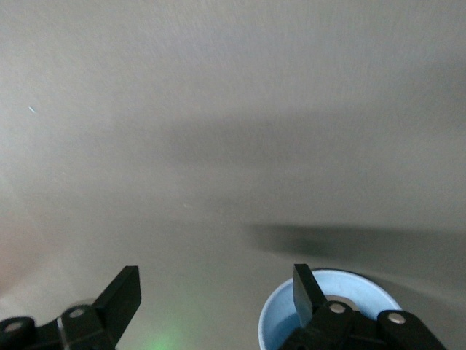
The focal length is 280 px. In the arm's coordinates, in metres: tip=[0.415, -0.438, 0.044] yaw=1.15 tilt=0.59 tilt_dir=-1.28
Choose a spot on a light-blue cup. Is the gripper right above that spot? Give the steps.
Light-blue cup: pixel (279, 320)
Going straight down, the gripper lands at: (253, 233)
Gap right in the picture ≈ 0.034 m
Gap up in the picture ≈ -0.030 m
Picture right, in the arm's axes = (cos(yaw), sin(yaw)) = (cos(1.15), sin(1.15)) = (0.408, 0.913)
Picture up, in the arm's axes = (-sin(yaw), cos(yaw)) = (-0.913, 0.408)
Move = gap right × picture right + gap up × picture up = 0.034 × (0.408, 0.913) + (-0.030) × (-0.913, 0.408) = (0.041, 0.019) m
Goal = tip + move = (0.415, -0.438) + (0.041, 0.019) = (0.456, -0.419) m
Distance to move = √(0.041² + 0.019²) = 0.045 m
Lined up (within 0.02 m)? 0.045 ≥ 0.02, so no
